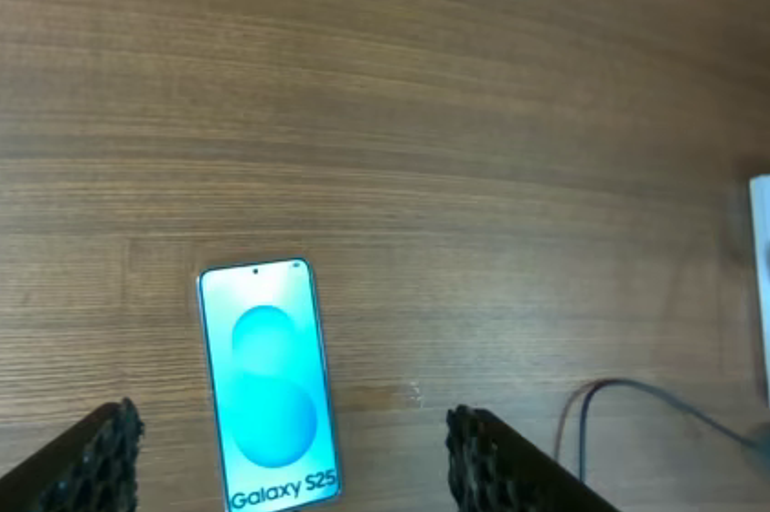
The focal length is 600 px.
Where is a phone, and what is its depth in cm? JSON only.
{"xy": [258, 297], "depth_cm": 35.1}
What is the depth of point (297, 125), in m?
0.383
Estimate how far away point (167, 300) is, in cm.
34.1
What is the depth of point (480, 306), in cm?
41.0
